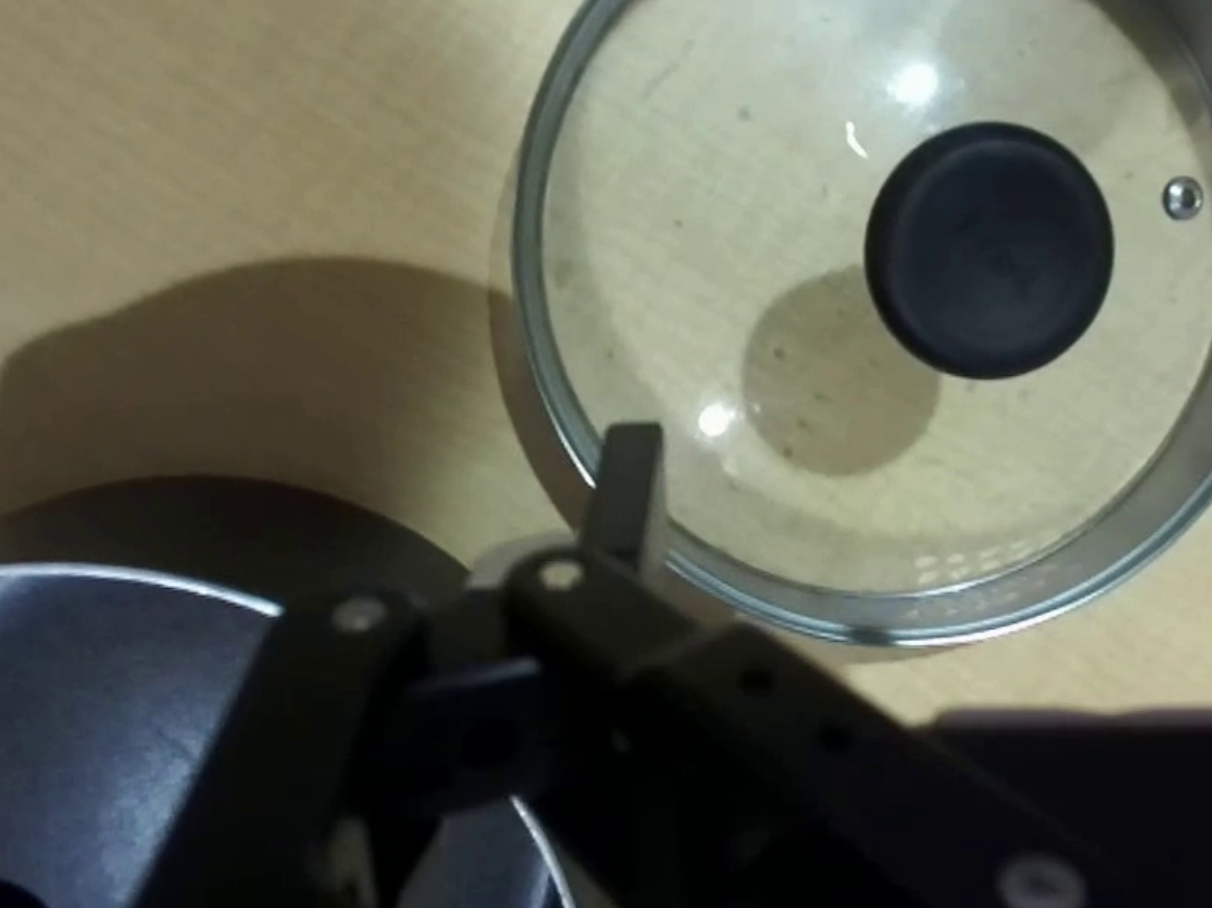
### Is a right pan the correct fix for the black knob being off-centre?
yes

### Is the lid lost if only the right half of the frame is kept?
no

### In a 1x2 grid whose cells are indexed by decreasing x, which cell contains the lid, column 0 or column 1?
column 0

